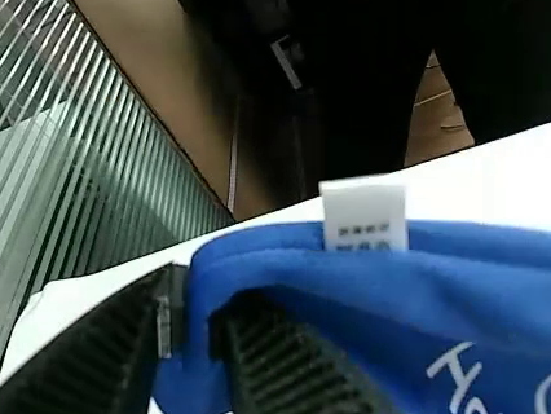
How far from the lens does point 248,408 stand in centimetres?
9.3

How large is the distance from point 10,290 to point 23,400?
812 mm

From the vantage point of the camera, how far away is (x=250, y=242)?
0.133 meters

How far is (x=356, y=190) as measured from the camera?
0.413ft

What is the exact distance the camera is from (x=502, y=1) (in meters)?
0.864

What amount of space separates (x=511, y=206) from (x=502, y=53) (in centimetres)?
46.9

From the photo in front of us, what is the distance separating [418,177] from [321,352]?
53.7 centimetres

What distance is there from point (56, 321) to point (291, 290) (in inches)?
26.73

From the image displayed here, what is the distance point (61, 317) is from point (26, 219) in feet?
0.780

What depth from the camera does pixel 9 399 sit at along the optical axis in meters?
0.087

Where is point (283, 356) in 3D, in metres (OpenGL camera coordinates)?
(0.001, -0.026, -0.104)

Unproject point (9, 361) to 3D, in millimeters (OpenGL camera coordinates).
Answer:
(-335, -195, -716)

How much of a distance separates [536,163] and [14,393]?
1.834 ft

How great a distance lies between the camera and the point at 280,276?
5.02 inches

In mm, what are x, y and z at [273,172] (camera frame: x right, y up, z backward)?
(-7, 119, -2022)

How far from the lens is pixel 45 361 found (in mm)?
96

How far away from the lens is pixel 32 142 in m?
0.968

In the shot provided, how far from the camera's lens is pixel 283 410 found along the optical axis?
3.59 inches
